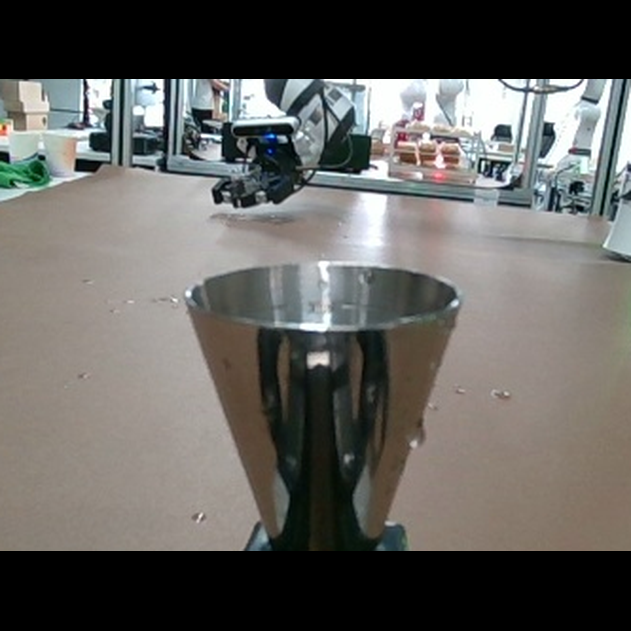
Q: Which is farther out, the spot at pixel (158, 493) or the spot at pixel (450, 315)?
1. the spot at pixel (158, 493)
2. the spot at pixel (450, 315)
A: 1
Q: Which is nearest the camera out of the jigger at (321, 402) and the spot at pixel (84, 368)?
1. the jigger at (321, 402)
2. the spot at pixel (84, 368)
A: 1
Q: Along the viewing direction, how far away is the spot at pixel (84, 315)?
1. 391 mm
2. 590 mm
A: 2
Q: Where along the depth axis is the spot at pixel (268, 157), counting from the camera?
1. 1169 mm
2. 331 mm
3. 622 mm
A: 1
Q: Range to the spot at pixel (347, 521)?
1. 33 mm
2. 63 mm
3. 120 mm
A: 3
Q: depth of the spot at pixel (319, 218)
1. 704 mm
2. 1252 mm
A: 2
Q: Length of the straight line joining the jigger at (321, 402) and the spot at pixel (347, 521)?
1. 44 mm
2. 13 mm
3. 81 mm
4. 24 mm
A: 4
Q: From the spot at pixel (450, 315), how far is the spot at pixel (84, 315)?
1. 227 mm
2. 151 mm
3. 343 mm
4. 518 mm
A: 4
